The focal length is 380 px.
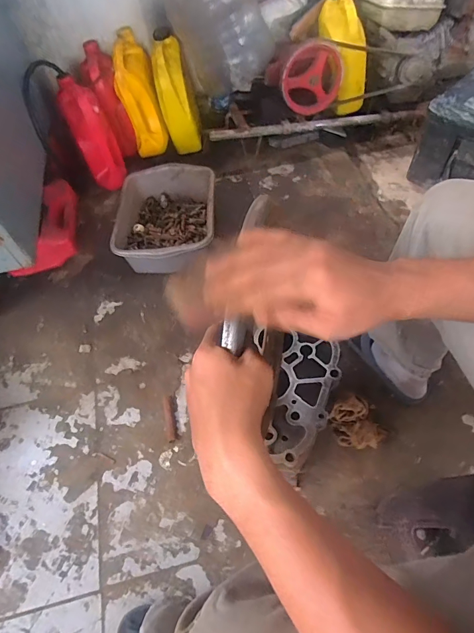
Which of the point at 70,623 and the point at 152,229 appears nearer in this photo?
the point at 70,623

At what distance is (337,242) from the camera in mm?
1061

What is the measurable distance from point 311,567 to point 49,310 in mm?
993

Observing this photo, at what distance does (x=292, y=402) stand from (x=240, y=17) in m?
1.093

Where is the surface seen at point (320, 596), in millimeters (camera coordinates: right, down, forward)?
(47, 157, 208)

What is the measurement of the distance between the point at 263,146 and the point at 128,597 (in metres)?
1.312

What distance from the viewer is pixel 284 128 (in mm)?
1228

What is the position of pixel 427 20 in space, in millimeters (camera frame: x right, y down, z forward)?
(578, -894, 1162)

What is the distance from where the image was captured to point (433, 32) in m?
1.203

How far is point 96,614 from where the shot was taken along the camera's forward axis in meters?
0.652

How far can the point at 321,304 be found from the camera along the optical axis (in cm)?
29.0

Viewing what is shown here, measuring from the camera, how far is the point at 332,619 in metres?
0.203

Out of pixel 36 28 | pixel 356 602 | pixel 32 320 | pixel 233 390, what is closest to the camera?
pixel 356 602

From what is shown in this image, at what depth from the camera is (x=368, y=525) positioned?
2.256ft

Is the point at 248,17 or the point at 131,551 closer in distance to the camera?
the point at 131,551

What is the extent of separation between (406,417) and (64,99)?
3.850 ft

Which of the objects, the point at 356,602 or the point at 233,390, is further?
the point at 233,390

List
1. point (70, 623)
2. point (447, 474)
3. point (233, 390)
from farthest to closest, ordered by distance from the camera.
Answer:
point (447, 474) → point (70, 623) → point (233, 390)

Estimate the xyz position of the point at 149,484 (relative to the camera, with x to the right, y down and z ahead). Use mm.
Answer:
(-175, 338, 765)

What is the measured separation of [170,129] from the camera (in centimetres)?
129.3

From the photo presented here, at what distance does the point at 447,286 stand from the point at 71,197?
1.134 m

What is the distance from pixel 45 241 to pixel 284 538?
1018 mm

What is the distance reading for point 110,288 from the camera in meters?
1.057
